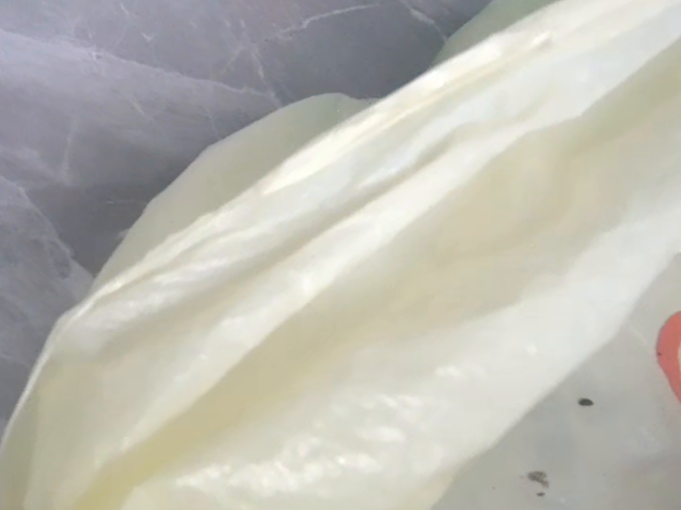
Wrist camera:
- Of the two, pixel (660, 401) and pixel (16, 62), which is closest to the camera? Tell me briefly.
- Pixel (16, 62), by the look of it.
- Can you measure pixel (16, 62) to pixel (143, 65)? Tell me briefly.
- roughly 0.043 m
- Please tell me the depth of pixel (97, 24) as seen from the camera. Tell me briefly.
- Somewhere near 0.227 m.
- Pixel (49, 32): more than 0.5 m from the lens or not?
- nope
